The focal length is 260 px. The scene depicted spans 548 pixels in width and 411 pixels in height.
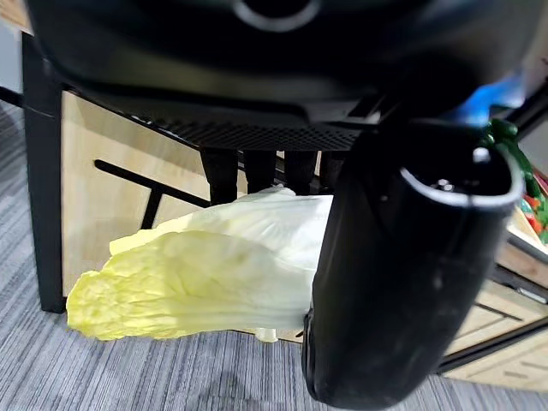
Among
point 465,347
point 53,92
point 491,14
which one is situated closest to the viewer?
point 491,14

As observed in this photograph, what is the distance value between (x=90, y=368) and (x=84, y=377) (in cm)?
1.8

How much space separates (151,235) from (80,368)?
2.130ft

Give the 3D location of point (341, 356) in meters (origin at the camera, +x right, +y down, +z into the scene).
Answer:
(0.013, 0.034, 0.063)

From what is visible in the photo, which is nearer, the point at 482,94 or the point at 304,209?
the point at 482,94

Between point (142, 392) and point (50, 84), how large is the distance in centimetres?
62.5

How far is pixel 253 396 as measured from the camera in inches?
27.00

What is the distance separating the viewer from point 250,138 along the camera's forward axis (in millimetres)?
80

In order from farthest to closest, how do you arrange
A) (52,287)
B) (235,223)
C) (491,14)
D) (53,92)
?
1. (52,287)
2. (53,92)
3. (235,223)
4. (491,14)

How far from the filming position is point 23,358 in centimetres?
51.7

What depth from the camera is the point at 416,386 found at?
6.8 cm

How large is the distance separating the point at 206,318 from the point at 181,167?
9.96 inches

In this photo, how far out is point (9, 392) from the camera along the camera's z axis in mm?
473

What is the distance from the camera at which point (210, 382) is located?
26.02 inches

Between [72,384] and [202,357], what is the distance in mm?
272

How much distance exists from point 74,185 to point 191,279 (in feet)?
1.096

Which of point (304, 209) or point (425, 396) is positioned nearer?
point (304, 209)

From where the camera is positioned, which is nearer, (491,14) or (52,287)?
(491,14)

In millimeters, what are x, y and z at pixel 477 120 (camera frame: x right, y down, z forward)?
(39, -19, 53)

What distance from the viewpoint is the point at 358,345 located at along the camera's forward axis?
0.198 ft

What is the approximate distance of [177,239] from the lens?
4.79 inches

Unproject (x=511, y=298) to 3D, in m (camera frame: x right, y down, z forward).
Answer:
(0.523, 0.191, 0.601)

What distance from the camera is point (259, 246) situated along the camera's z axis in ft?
0.396
